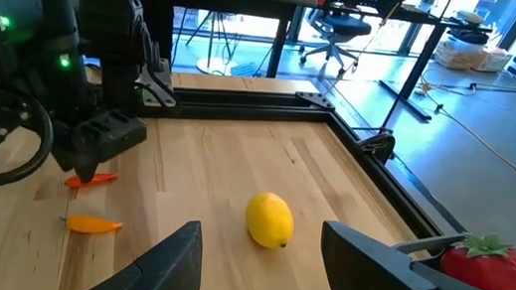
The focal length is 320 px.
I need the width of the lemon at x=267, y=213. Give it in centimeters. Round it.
Just about 5 cm.

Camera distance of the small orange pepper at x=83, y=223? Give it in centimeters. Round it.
Estimated at 33 cm.

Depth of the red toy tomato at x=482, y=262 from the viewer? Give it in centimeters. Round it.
Close to 26 cm.

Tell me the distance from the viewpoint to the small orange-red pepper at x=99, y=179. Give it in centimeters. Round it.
Maybe 38 cm.

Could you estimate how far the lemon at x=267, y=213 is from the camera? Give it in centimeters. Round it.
Approximately 34 cm.

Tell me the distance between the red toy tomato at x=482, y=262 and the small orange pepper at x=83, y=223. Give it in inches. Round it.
14 in

